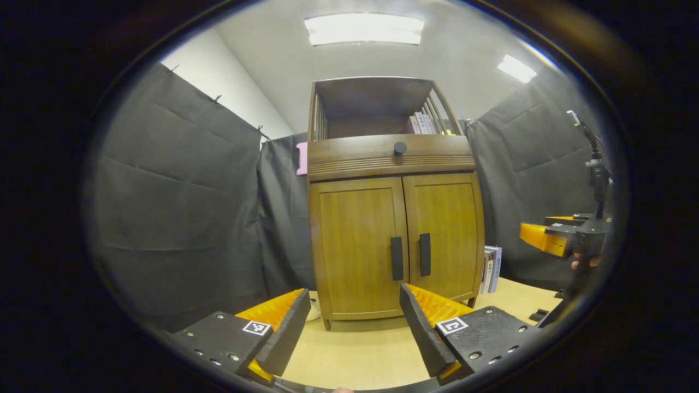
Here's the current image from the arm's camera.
Of pixel column 428, row 88 and pixel column 360, row 164, nearest the camera position is pixel column 360, row 164.
As for pixel column 418, row 189 and pixel column 494, row 230, the farther away is pixel column 494, row 230.
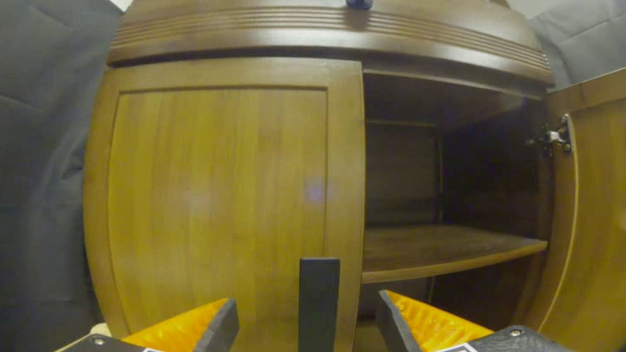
Of the wooden shoe cabinet located at column 317, row 22 and pixel column 513, row 229, nearest the camera position is the wooden shoe cabinet located at column 317, row 22.
As for pixel column 111, row 117 and pixel column 393, row 325, the farther away is pixel column 111, row 117.
